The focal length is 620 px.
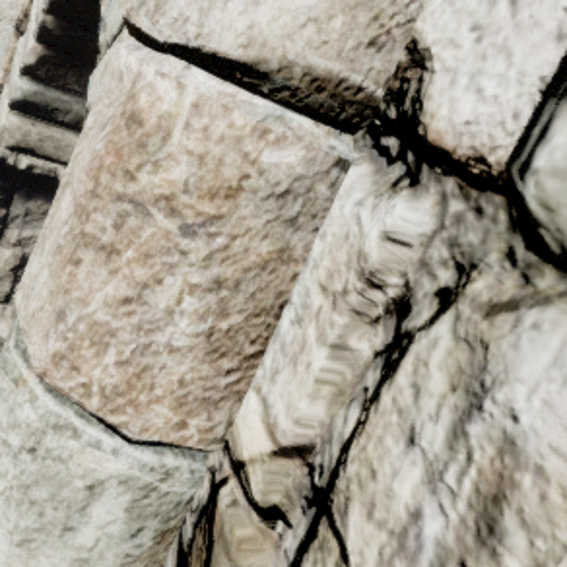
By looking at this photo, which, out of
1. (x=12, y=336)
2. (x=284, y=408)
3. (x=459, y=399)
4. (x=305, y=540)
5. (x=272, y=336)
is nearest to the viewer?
(x=459, y=399)

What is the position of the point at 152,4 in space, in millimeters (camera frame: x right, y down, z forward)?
(-215, -458, 998)

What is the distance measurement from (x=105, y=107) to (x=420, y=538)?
85 cm

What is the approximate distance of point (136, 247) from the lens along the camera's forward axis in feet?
3.32

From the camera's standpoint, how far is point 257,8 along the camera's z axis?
91 cm

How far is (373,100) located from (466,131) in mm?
207

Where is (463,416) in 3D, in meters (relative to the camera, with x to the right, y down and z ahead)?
(0.20, 0.15, 0.71)

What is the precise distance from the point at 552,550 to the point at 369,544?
255 mm

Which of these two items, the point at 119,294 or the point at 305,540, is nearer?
the point at 305,540

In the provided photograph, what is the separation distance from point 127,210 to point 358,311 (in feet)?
1.35

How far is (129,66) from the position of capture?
3.41 feet

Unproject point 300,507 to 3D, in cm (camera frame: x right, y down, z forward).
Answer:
(2, 32, 92)

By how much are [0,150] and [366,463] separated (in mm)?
5267

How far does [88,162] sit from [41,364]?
37cm

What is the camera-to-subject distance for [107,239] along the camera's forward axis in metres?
1.03

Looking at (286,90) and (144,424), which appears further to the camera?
(144,424)

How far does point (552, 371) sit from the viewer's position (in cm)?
63

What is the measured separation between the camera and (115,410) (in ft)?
3.54

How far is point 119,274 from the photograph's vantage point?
1031 millimetres

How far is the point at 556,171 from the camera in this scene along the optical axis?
60 centimetres

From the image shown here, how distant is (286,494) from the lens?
955 mm

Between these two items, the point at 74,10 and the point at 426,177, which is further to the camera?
the point at 74,10

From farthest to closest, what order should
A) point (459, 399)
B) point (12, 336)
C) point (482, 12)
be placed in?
point (12, 336) → point (482, 12) → point (459, 399)
